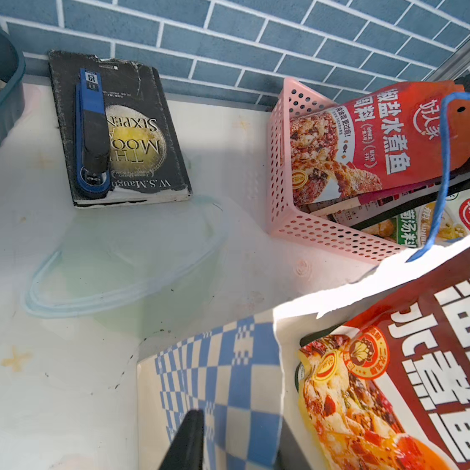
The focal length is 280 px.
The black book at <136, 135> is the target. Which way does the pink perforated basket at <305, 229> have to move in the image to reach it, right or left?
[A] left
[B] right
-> [A] left
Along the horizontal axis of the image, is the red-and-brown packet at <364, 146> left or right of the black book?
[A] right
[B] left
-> [A] right
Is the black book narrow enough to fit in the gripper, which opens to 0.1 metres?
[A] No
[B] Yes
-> [A] No
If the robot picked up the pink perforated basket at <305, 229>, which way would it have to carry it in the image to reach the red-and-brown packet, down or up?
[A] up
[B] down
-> [A] up
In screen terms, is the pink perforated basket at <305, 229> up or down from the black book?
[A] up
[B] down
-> [B] down
